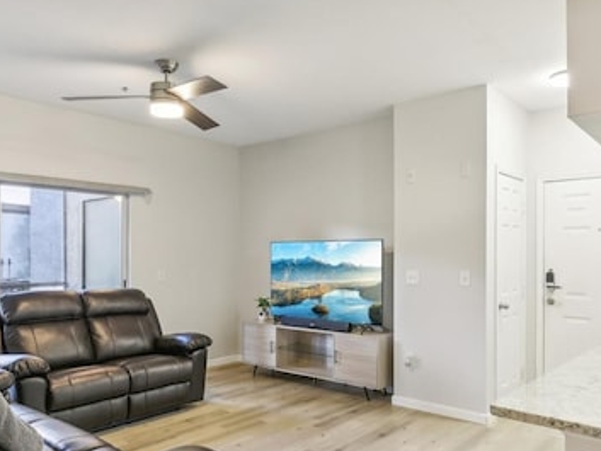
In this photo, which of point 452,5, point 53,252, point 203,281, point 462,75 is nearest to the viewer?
point 452,5

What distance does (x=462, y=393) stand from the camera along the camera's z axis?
12.9ft

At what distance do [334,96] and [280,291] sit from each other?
2.08 meters

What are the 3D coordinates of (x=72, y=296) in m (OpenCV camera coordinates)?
(-1.94, 0.62, 4.28)

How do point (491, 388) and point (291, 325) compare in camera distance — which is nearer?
point (491, 388)

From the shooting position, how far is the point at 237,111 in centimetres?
481

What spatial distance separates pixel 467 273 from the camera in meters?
3.97

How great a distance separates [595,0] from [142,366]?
11.9ft

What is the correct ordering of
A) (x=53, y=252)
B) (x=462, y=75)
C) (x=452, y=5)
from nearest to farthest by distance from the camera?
1. (x=452, y=5)
2. (x=462, y=75)
3. (x=53, y=252)

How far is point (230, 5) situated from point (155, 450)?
2792 millimetres

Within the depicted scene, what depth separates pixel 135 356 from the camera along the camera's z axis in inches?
165

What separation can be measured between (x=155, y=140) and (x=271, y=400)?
2992 mm

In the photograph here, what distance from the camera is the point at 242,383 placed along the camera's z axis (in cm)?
500

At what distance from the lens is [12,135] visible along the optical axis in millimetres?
4429

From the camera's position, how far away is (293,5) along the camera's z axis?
283 centimetres

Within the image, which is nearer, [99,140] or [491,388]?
[491,388]

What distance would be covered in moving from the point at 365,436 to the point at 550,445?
1.26 metres

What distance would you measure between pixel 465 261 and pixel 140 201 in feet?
10.9

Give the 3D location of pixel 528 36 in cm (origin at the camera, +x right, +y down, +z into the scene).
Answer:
(139, -114, 314)

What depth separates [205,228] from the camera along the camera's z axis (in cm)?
595

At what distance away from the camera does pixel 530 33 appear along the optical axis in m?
3.10

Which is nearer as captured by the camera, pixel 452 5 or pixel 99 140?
pixel 452 5

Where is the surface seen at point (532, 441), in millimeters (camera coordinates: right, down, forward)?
(1617, 1515, 3395)
